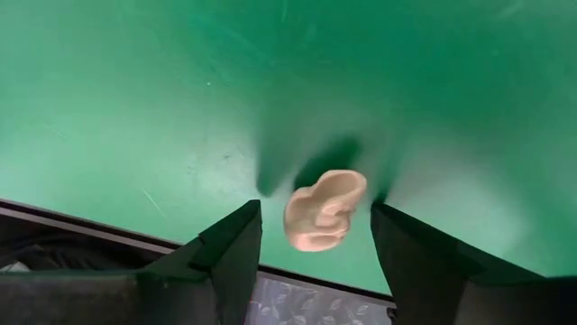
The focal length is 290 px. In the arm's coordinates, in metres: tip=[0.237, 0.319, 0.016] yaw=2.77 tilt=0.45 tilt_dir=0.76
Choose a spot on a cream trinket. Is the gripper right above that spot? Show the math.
Cream trinket: at (325, 209)
Going straight down, the gripper lands at: (320, 213)
Offset right in the image: about 0.001 m
Offset up in the image: about 0.016 m
Image right, in the arm's axes = (cos(yaw), sin(yaw)) = (cos(2.77), sin(2.77)) = (-0.932, 0.363)
Image up, in the arm's axes = (-sin(yaw), cos(yaw)) = (-0.363, -0.932)
Move = offset right * image right + offset up * image up = 0.001 * (-0.932, 0.363) + 0.016 * (-0.363, -0.932) = (-0.007, -0.015) m
New position = tip + move = (0.237, 0.319) + (-0.007, -0.015) = (0.230, 0.304) m
Length of the move = sqrt((-0.007)^2 + (-0.015)^2) = 0.017 m
Lined up (within 0.02 m)? 0.017 < 0.02, so yes
